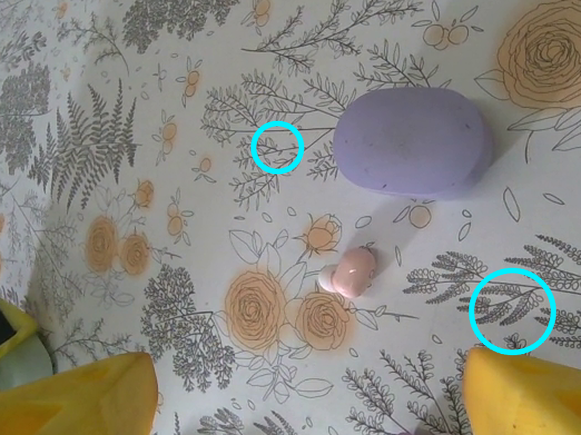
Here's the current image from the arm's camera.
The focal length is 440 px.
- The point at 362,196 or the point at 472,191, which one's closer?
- The point at 472,191
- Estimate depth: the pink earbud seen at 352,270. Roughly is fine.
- 18 cm
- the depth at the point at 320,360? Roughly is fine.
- 20 cm
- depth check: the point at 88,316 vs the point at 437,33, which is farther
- The point at 88,316
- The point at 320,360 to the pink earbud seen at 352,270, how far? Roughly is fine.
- 5 cm
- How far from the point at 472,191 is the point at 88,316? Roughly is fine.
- 27 cm
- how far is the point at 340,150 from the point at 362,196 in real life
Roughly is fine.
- 3 cm
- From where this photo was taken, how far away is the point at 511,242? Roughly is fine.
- 16 cm
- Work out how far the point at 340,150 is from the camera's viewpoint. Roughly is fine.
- 17 cm
